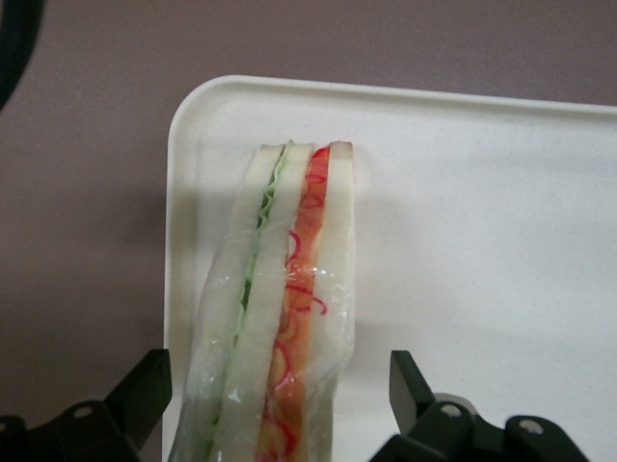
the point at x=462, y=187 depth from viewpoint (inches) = 7.3
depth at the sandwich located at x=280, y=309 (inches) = 5.2
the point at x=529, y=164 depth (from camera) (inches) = 7.1
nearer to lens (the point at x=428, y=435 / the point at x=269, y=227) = point at x=428, y=435
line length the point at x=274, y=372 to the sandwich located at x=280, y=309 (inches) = 0.9
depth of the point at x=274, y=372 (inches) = 4.7
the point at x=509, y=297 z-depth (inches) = 7.6
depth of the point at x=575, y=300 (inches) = 7.5
